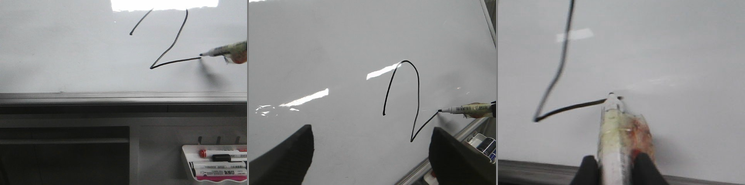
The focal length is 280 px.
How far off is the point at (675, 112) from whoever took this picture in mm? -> 198 mm.
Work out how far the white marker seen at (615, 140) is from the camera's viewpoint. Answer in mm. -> 118 mm.
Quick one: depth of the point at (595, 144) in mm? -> 231 mm.
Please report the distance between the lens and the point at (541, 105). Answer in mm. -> 245 mm.
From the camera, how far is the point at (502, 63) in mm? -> 250 mm.
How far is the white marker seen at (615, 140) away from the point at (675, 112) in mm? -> 89 mm.
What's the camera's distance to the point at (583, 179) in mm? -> 92 mm.
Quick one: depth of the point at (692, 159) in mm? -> 201 mm.
